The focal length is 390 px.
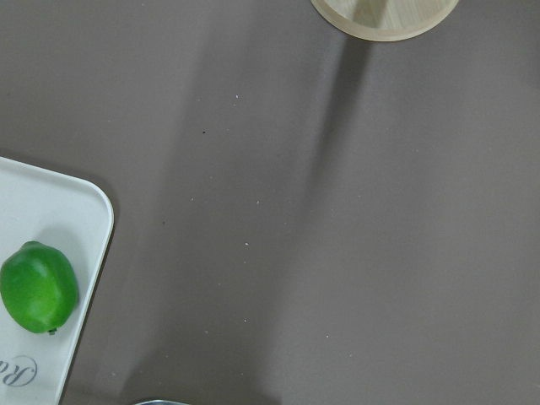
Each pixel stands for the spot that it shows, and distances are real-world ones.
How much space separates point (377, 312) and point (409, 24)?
0.816 ft

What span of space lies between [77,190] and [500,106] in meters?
0.38

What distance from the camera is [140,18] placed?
0.36 m

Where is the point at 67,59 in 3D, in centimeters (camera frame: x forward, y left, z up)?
(35.6, 18.7, 13.0)

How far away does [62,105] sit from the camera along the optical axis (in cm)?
35.3

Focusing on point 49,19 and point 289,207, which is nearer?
point 289,207

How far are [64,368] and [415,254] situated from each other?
309 millimetres

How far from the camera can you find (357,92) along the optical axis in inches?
13.51

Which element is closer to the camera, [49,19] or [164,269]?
[164,269]

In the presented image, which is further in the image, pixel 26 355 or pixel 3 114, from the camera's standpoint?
pixel 3 114

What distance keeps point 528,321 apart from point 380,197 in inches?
6.19

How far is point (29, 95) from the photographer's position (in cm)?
35.5

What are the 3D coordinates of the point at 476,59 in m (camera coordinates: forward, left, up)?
(0.341, -0.180, 0.124)

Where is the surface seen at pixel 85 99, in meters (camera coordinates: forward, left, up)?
(0.352, 0.168, 0.092)

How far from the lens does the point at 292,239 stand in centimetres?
33.5

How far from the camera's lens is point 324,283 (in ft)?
1.08

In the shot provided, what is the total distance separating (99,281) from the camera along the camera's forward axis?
13.30 inches

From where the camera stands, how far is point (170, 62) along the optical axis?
1.155ft

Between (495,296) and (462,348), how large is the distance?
5.1cm

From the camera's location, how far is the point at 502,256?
0.33 m

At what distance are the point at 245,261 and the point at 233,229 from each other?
0.099 feet
